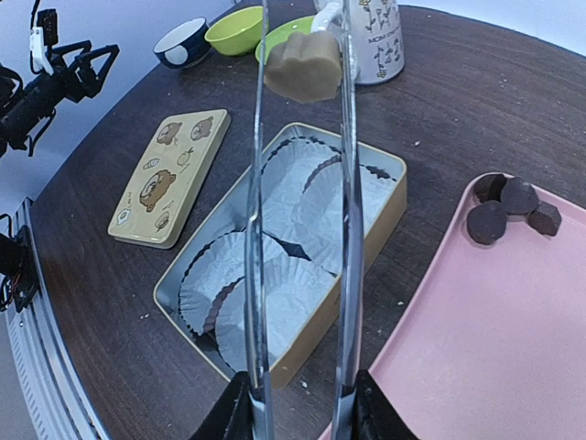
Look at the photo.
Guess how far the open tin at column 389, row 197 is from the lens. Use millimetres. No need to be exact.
In this image, the depth of the open tin at column 389, row 197 is roughly 199 millimetres.
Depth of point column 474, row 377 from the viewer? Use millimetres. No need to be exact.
Looking through the camera, point column 474, row 377 is about 165 millimetres away.
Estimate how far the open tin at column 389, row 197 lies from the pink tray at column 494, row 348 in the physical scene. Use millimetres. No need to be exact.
Measured in 3D, the distance from the pink tray at column 494, row 348 to the open tin at column 389, row 197 is 130 millimetres.
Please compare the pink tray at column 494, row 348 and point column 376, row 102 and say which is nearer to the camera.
Comparing how far the pink tray at column 494, row 348 and point column 376, row 102 are from the camera, the nearer is the pink tray at column 494, row 348.
